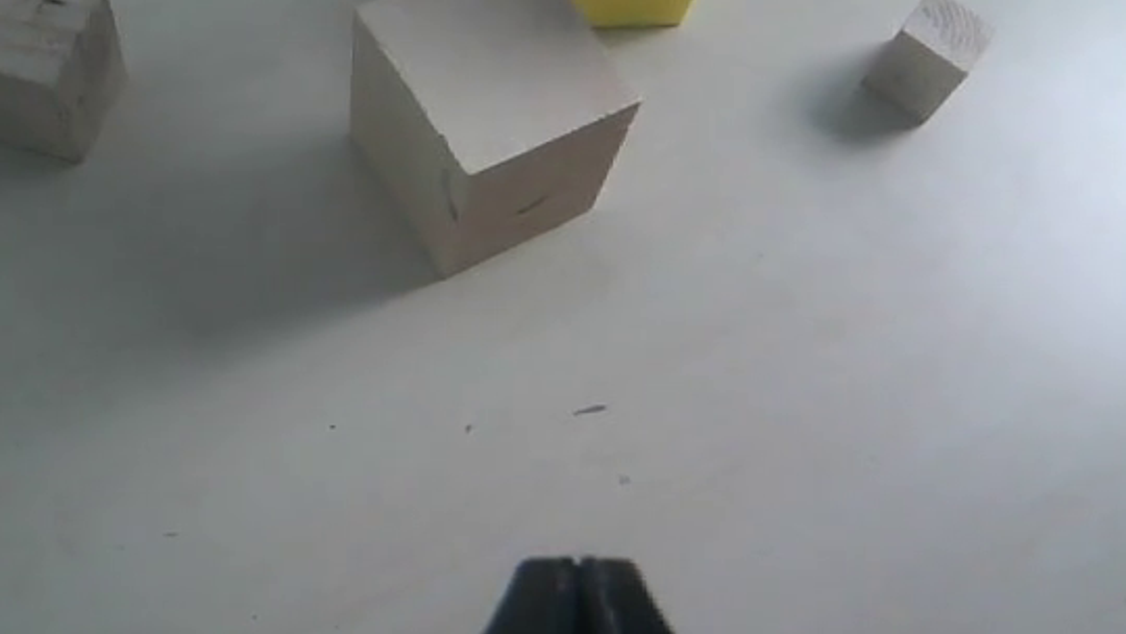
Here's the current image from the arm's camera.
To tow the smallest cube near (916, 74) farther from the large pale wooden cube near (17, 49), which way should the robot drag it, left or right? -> right
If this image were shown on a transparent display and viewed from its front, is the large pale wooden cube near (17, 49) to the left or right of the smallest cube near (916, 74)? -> left
